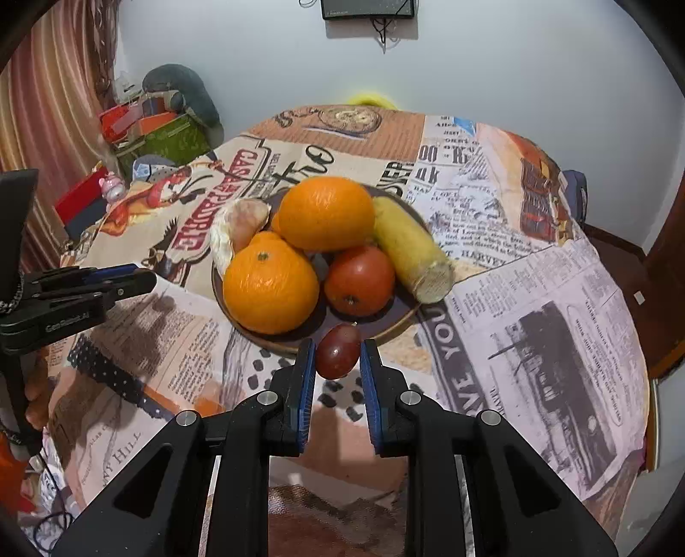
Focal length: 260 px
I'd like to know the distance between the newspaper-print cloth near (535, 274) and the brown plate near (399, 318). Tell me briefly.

Close to 15.9 centimetres.

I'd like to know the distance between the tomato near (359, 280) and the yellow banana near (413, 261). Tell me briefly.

Close to 3.7 centimetres.

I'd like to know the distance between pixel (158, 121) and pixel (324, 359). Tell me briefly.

Close to 156.4 centimetres.

